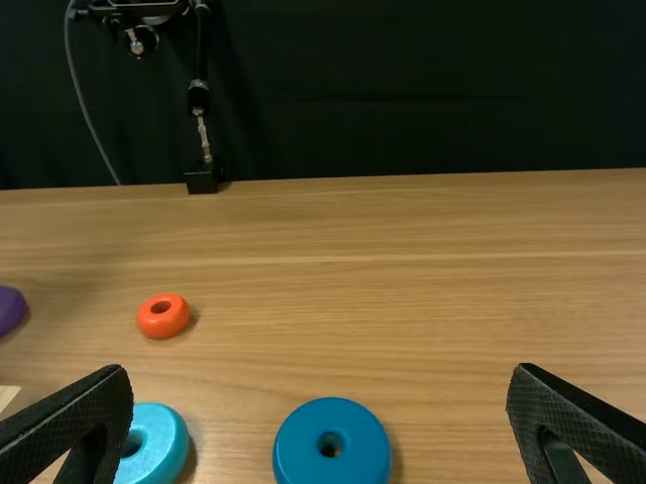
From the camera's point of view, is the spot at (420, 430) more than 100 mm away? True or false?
True
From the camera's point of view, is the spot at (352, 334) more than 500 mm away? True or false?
False
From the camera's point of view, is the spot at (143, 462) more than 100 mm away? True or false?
True
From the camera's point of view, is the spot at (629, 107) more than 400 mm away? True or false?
True
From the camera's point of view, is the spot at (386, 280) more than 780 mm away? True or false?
False
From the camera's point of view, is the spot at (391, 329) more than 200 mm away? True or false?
True
